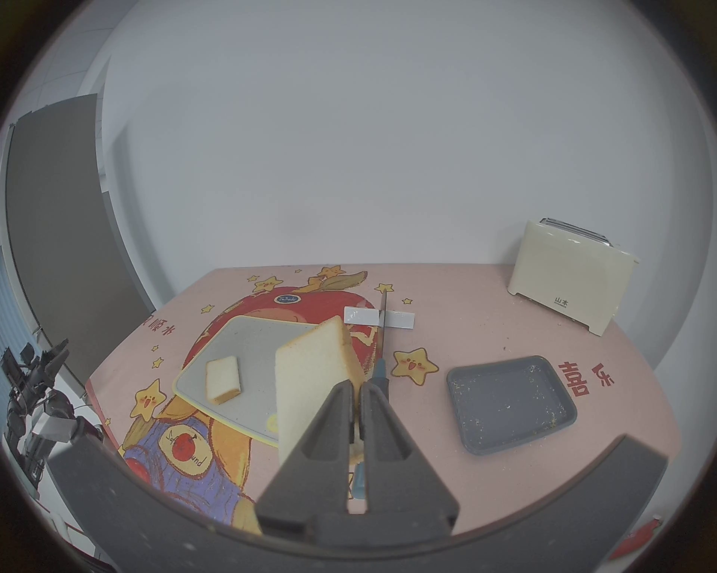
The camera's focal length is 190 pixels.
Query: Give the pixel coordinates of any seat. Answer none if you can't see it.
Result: none
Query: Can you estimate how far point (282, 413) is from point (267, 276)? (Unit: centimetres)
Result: 50.7
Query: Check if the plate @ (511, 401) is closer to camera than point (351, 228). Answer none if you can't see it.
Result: Yes.
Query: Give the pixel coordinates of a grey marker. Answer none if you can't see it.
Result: none
